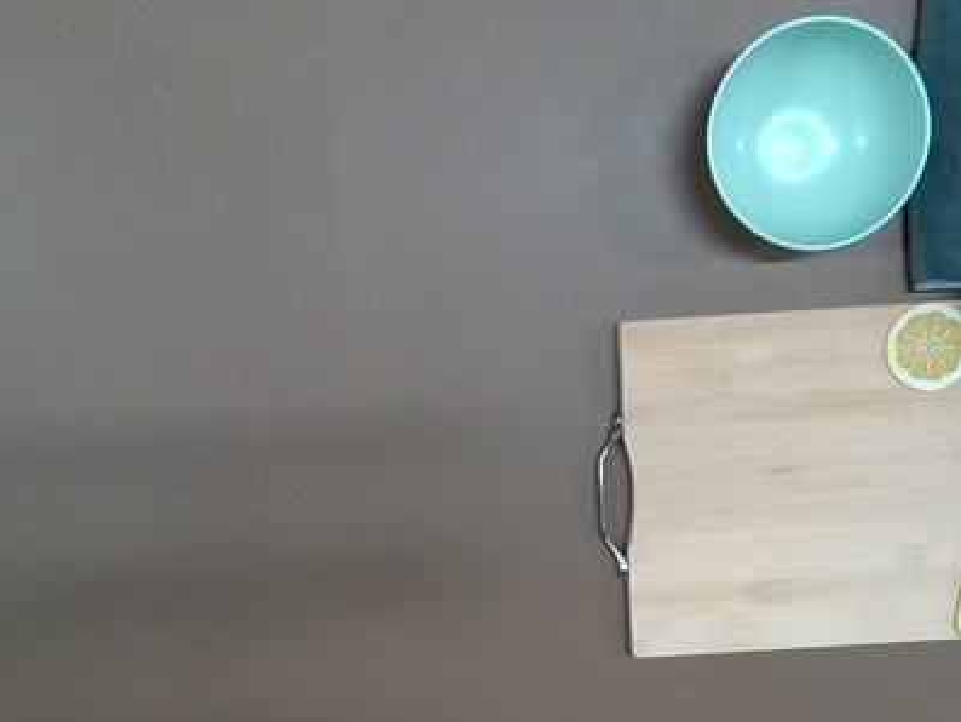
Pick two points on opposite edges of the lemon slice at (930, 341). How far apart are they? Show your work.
Real size ≈ 5.6 cm
Edge pixels: (930, 304), (930, 388)
Apparent size = 388 - 304 = 84 px
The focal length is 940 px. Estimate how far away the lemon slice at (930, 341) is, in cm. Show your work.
Depth = focal length · real size / apparent size = 940 · 5.6 / 84 = 62.7 cm
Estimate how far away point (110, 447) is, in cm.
64.7
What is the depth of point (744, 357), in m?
0.624
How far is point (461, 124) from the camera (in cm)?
60.3
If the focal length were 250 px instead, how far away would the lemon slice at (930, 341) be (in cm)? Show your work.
Depth = focal length · real size / apparent size = 250 · 5.6 / 84 = 16.7 cm
